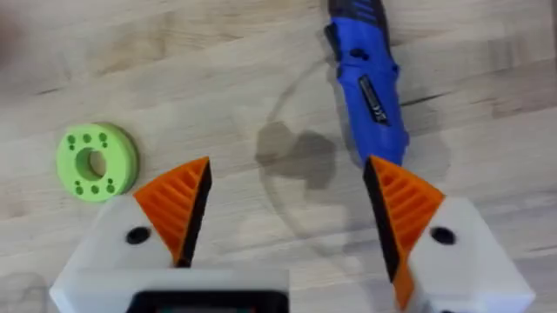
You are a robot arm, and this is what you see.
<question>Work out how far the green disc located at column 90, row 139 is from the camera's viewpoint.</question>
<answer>The camera is 0.353 metres from the green disc located at column 90, row 139.</answer>
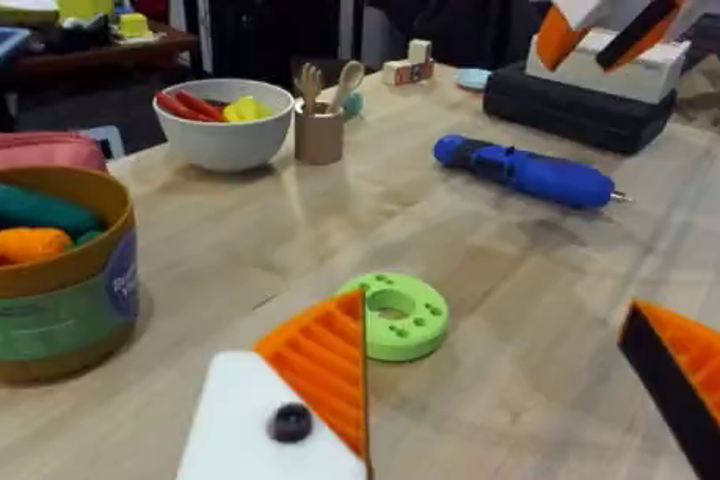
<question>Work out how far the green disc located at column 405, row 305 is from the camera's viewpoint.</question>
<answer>The camera is 0.450 metres from the green disc located at column 405, row 305.</answer>
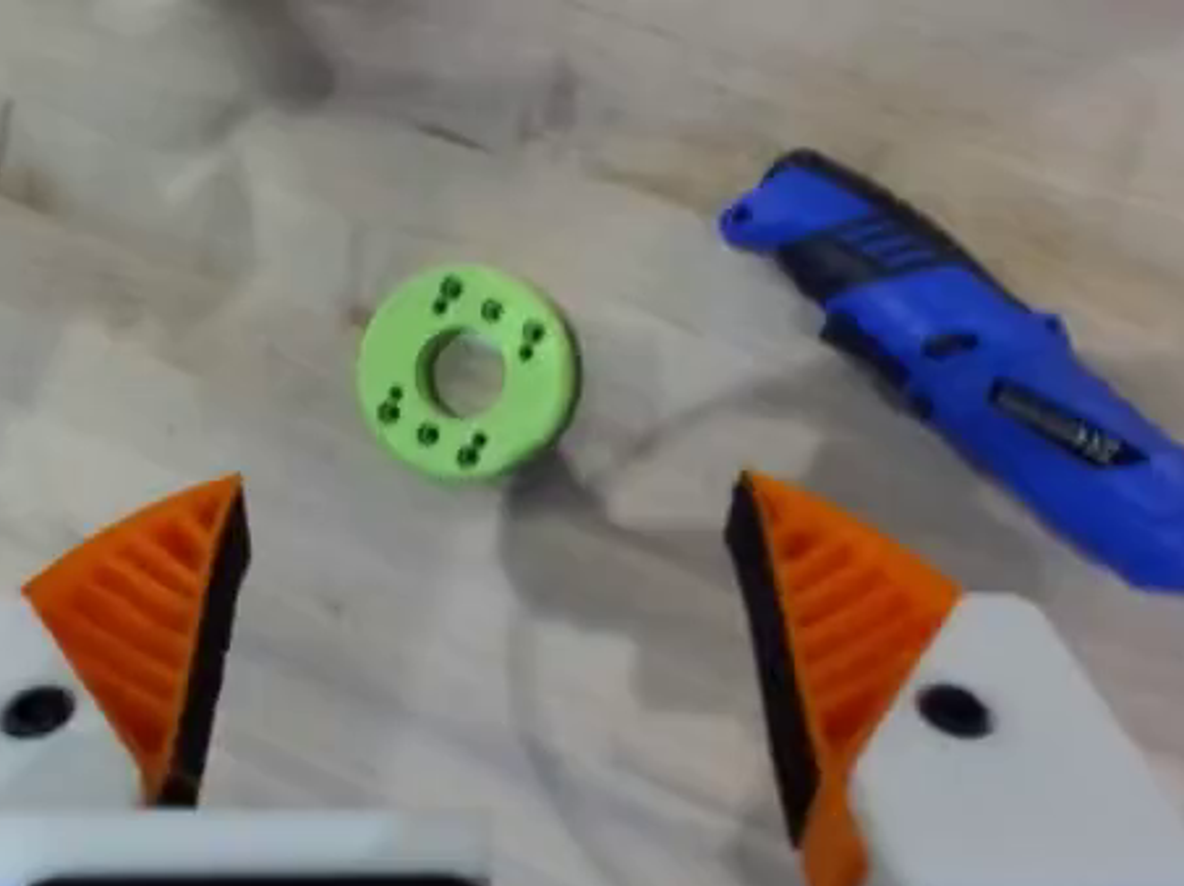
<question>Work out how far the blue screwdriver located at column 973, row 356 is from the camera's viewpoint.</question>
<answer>The camera is 0.322 metres from the blue screwdriver located at column 973, row 356.</answer>
